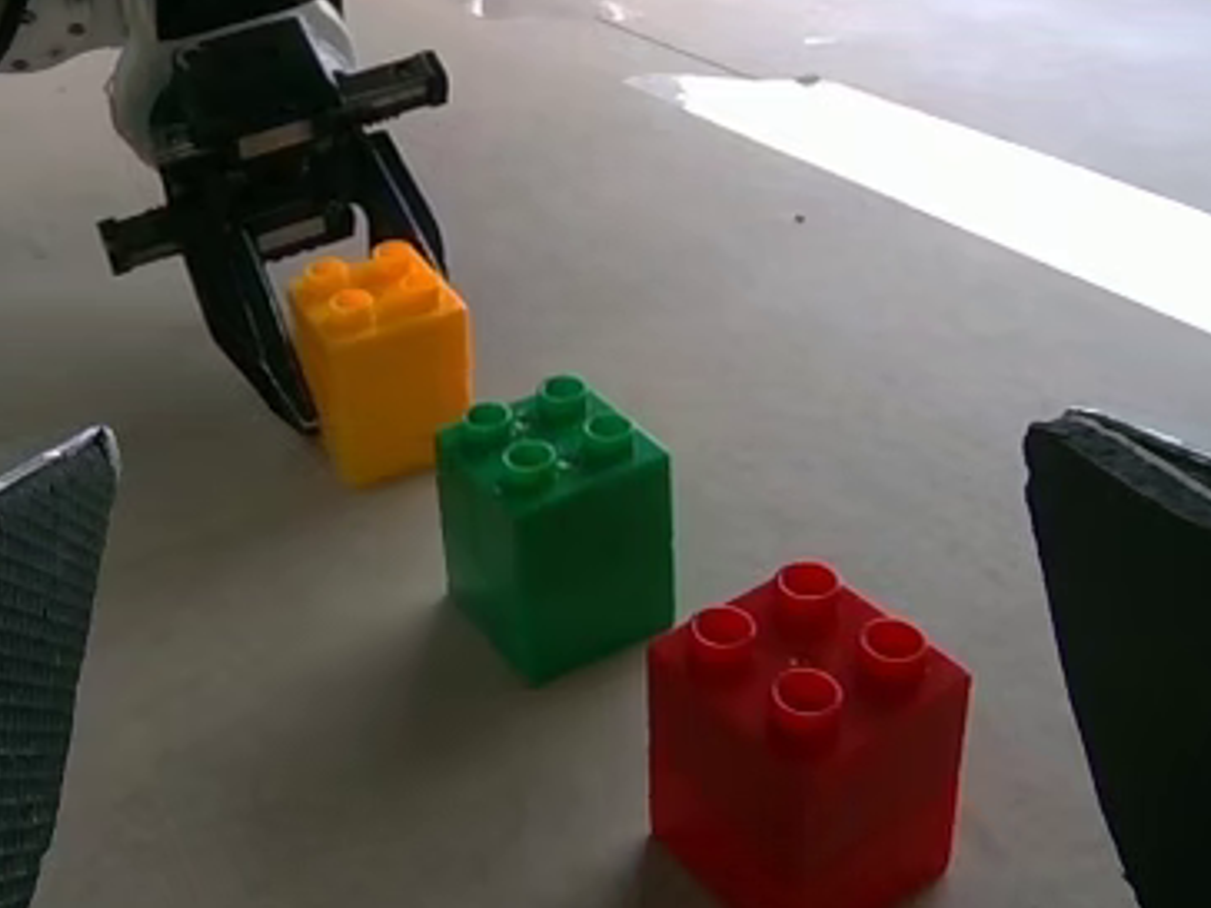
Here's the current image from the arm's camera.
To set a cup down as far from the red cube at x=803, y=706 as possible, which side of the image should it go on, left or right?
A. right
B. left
B
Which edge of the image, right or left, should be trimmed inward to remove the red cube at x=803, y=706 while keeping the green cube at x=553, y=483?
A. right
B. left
A
